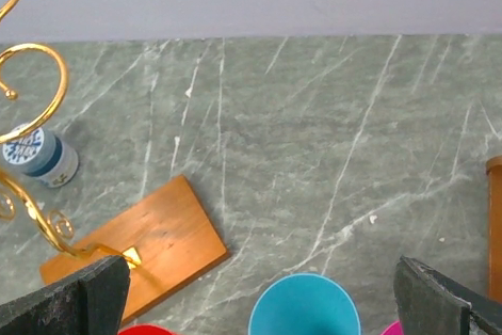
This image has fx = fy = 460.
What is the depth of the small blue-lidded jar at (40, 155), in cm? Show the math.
Actual size ≈ 6.1 cm
Endpoints: (30, 177), (51, 134)
Size in pixels = sqrt((51 - 30)^2 + (177 - 134)^2) = 48 px
Distance = focal length * actual size / size in pixels = 460 * 6.1 / 48 = 58.5 cm
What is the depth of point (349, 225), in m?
0.520
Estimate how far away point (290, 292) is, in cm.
36.1
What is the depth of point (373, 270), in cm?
49.8
